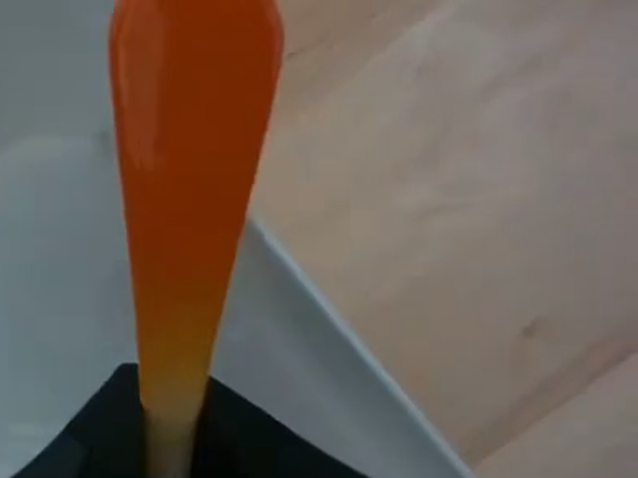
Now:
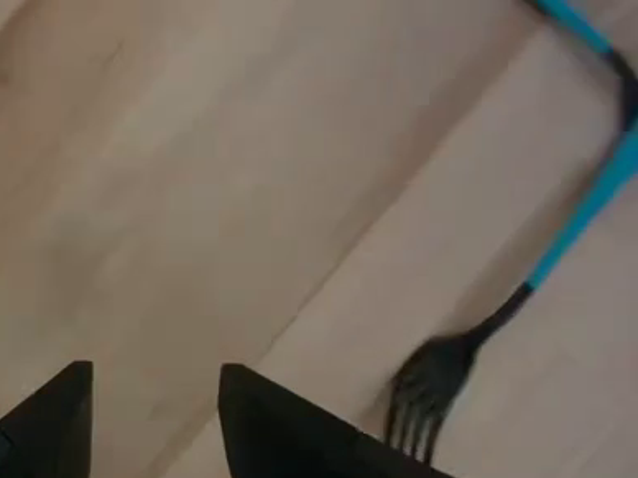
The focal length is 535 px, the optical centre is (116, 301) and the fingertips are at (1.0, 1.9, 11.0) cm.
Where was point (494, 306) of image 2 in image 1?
out of view
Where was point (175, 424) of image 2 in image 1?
[555, 361]
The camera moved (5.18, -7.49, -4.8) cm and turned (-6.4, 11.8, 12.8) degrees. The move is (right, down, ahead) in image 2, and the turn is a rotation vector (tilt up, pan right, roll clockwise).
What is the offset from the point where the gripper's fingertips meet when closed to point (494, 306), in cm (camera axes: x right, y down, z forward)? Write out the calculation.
In image 1: out of view, so can't triangulate
Estimated depth ≈ 20.3 cm
Right of the camera ≈ 14.5 cm
Down from the camera ≈ 0.2 cm
From the fingertips = (right, down, depth) - fingertips = (14.5, 0.2, 20.3) - (1.0, 1.9, 11.0) = (13.5, -1.7, 9.3) cm
Between the fingers? no
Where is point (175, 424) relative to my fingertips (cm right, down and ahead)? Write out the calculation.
In image 1: (555, 361)
Lens distortion: small
With the camera's turn undone = (555, 361) rotated by (6.4, -11.8, -12.8) degrees = (393, 223)
Shift in x = 393 - 175 = 218 px
Pixels from centre = 393 - 116 = 277 px
Depth = (focal length × move right - pixels from centre × move ahead) / shift = (535 × 5.18 - 277 × (-4.8)) / 218 = (2771.3 - (-1329.6)) / 218 = 4100.9 / 218 = 18.8 cm
Right of the camera = (x - centre x) × depth / focal length = (175 - 116) × 18.8 / 535 = 2.1 cm
Down from the camera = (y - centre y) × depth / focal length = (424 - 301) × 18.8 / 535 = 4.3 cm
From the fingertips = (right, down, depth) - fingertips = (2.1, 4.3, 18.8) - (1.0, 1.9, 11.0) = (1.1, 2.4, 7.8) cm
Between the fingers? no
